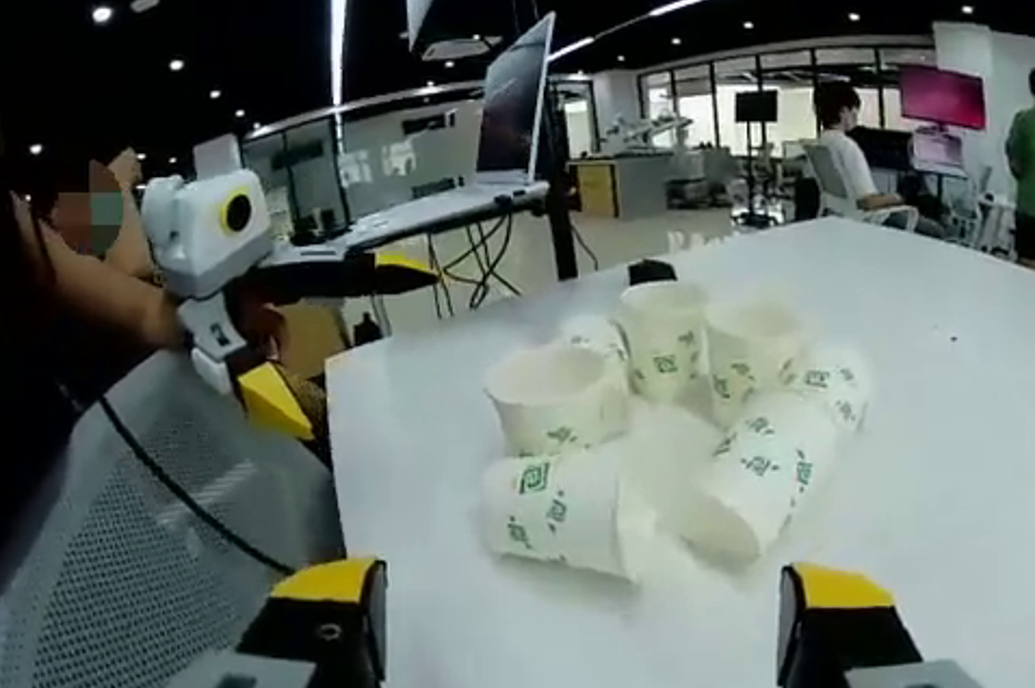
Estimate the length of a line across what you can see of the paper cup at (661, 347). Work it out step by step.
True size ≈ 10.0 cm
Edge pixels: (661, 282), (661, 401)
Size in the image = 401 − 282 = 119 px
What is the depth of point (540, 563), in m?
0.24
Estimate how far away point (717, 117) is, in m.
4.93
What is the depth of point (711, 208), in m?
5.17
